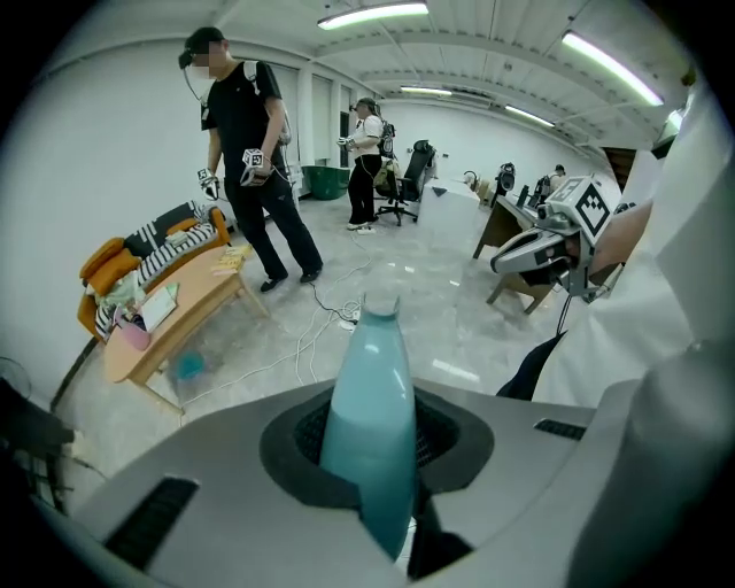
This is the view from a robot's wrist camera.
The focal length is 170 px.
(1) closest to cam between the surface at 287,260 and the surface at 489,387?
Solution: The surface at 489,387.
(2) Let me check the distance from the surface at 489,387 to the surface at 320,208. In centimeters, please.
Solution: 311.2 cm.
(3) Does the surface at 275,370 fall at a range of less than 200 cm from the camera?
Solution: Yes.
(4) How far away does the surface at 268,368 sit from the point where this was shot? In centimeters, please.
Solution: 86.2 cm.
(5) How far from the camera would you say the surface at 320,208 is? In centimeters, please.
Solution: 269.7 cm.
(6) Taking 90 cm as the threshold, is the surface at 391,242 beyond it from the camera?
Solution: Yes.
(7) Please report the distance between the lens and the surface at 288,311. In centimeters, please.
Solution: 116.2 cm.
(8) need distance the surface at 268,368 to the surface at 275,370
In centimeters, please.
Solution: 4.6 cm.
